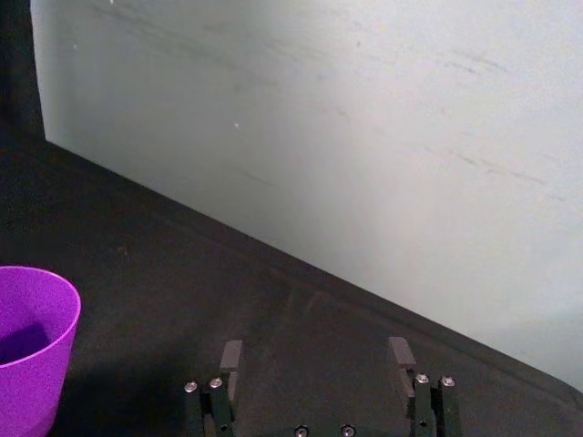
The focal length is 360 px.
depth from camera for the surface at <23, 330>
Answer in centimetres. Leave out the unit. 20.1
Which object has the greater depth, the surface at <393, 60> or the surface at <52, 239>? surface at <393, 60>
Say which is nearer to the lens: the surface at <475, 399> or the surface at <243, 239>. surface at <475, 399>
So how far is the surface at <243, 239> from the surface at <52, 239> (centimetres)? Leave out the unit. 19.1
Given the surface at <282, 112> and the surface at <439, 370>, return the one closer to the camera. surface at <439, 370>
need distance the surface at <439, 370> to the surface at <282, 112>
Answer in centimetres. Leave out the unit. 50.2
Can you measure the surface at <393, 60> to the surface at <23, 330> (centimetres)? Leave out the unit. 59.9
